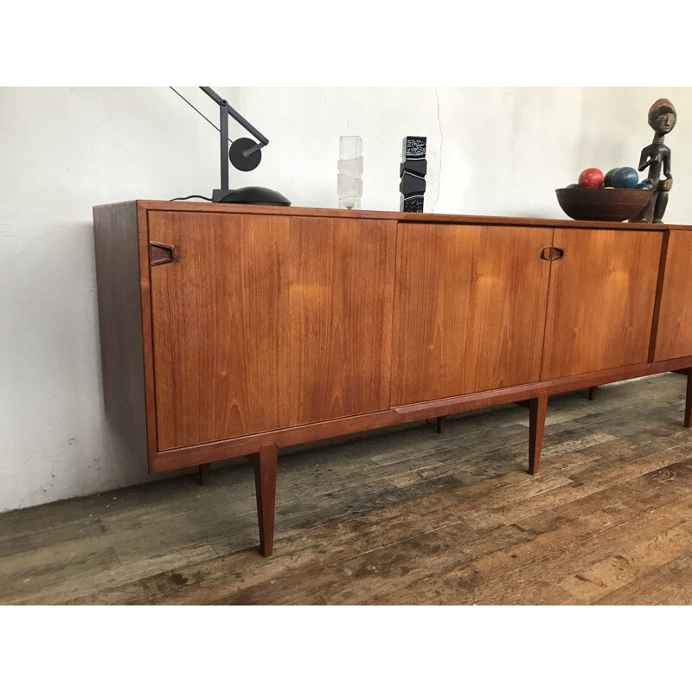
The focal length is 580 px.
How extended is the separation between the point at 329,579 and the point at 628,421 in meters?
1.78

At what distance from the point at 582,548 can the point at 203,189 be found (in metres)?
1.51

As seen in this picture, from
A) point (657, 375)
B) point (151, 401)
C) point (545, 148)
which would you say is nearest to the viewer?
point (151, 401)

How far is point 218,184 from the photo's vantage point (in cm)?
186

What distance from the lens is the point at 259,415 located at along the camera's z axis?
141cm

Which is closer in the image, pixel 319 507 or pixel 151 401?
pixel 151 401

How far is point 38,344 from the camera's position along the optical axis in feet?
5.39

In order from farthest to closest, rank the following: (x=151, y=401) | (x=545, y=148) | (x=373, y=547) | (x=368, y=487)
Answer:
(x=545, y=148) > (x=368, y=487) > (x=373, y=547) > (x=151, y=401)

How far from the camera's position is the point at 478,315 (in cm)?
176

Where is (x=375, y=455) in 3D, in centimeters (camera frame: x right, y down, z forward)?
(11, 40, 213)

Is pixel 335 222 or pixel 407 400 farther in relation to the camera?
pixel 407 400

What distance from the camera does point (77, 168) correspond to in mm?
1613

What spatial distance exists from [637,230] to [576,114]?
912 millimetres

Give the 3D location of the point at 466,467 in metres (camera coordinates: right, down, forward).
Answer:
(0.42, 0.42, 2.04)

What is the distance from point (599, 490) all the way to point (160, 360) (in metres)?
1.44

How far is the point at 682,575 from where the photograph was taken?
141 centimetres

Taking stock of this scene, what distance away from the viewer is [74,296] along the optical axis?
167cm

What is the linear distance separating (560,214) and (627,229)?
2.53ft

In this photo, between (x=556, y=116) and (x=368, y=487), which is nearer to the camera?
(x=368, y=487)

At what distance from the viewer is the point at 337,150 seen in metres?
2.07

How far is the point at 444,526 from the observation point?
163 centimetres

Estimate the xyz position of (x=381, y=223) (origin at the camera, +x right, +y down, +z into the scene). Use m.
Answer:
(0.09, -0.32, 1.51)

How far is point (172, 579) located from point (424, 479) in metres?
0.88
